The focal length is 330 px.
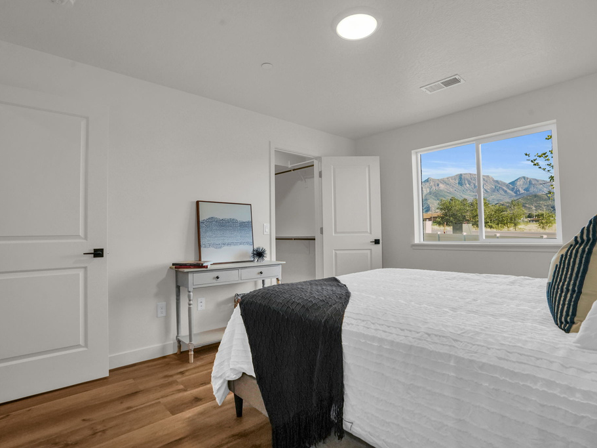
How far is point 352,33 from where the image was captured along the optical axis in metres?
2.20

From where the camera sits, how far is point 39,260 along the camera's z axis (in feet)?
7.51

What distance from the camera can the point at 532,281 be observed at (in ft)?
6.11

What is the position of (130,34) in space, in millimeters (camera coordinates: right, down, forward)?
(-1140, -1290, 2280)

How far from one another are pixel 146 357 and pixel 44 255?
45.7 inches

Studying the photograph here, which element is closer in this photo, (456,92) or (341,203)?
(456,92)

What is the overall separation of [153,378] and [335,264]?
2.48 metres

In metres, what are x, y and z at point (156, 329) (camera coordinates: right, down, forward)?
(-1.24, 0.92, 2.93)

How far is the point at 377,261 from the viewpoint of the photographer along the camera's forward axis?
169 inches

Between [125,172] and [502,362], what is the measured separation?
2894 mm

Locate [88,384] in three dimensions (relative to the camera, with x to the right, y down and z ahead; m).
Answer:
(-1.49, 1.14, 2.39)

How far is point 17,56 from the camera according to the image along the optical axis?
239cm

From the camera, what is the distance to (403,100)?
340 centimetres

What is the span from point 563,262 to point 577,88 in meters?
2.80

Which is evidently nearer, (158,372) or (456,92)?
(158,372)

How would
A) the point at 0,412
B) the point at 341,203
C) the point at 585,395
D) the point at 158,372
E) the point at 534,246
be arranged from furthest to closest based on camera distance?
the point at 341,203, the point at 534,246, the point at 158,372, the point at 0,412, the point at 585,395

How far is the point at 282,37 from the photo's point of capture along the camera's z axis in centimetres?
230

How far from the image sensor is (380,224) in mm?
4383

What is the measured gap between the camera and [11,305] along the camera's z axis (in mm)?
2192

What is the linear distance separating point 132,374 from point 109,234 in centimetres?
110

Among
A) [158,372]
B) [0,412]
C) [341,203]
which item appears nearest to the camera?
[0,412]

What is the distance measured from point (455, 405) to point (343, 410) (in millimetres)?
436

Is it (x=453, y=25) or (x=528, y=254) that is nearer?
(x=453, y=25)
